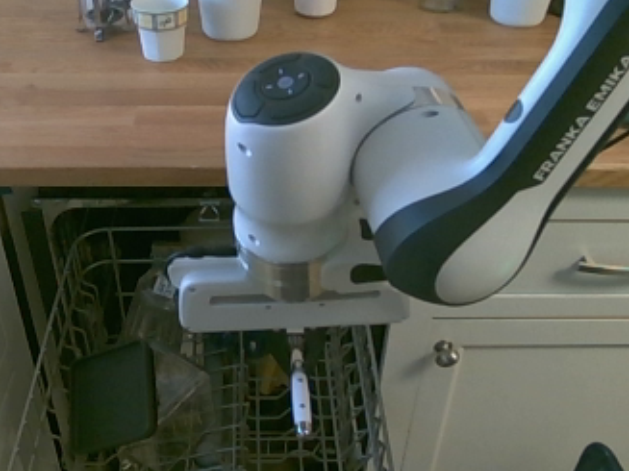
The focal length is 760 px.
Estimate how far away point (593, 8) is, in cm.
40.4
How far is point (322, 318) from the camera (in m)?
0.658
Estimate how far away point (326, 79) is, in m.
0.488
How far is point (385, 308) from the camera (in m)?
0.647
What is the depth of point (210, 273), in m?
0.621
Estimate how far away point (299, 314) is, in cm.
65.5
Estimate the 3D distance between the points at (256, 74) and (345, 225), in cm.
13.6
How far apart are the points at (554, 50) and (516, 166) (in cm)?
6.6
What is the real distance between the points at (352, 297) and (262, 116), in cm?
21.5
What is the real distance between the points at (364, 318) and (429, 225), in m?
0.211
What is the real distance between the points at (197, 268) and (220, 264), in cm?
1.9
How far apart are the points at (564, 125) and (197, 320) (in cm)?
34.8
